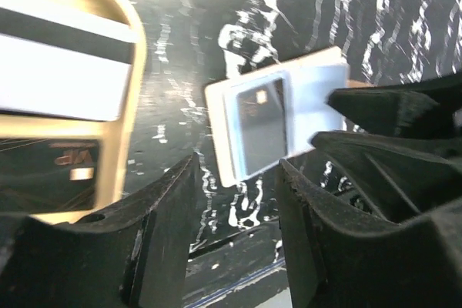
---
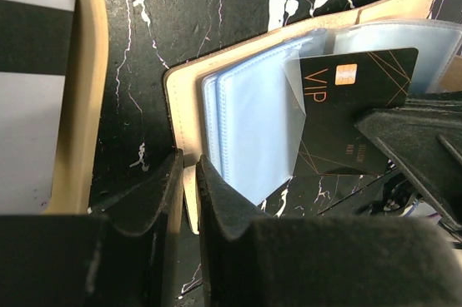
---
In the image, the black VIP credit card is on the right.
